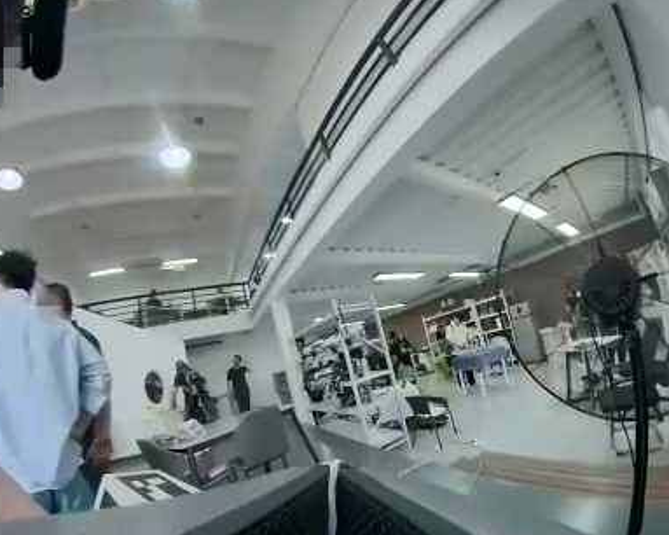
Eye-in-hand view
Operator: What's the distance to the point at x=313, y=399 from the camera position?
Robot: 4.05 meters
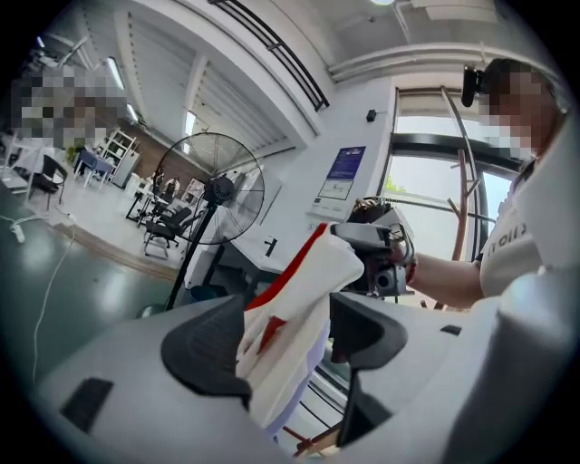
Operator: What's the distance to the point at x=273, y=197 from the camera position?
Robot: 1.78 meters
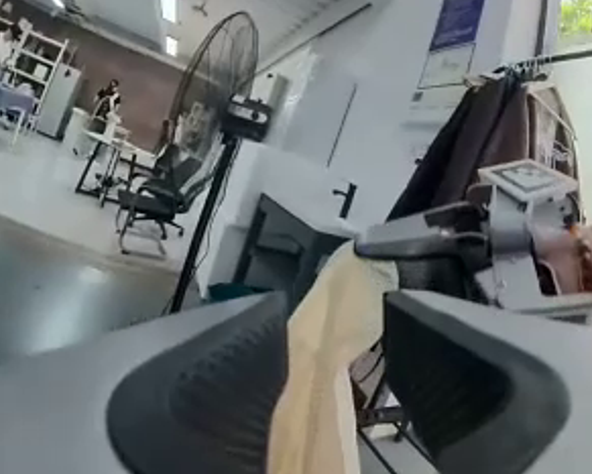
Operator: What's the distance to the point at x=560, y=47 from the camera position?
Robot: 0.93 meters
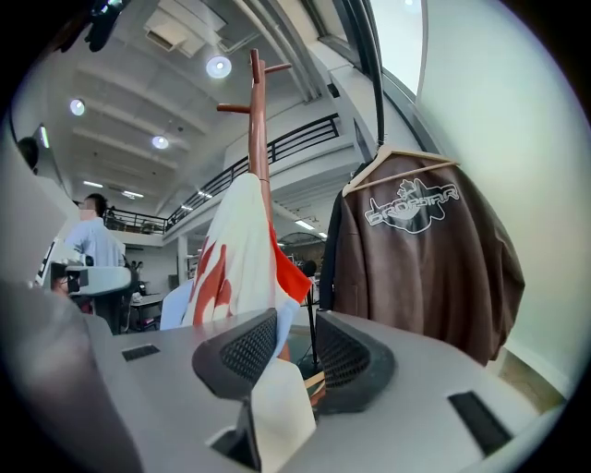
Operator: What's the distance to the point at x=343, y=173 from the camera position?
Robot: 1.95 meters
